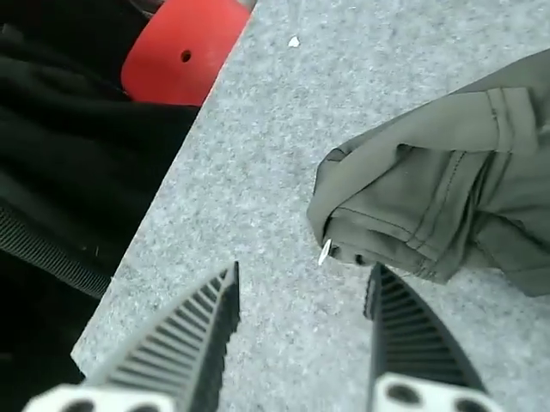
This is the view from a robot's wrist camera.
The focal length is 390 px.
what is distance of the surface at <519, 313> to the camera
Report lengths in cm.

23.8

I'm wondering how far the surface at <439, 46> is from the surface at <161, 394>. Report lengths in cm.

29.0

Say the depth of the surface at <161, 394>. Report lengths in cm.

7.6

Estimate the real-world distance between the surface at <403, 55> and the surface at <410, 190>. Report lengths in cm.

11.9

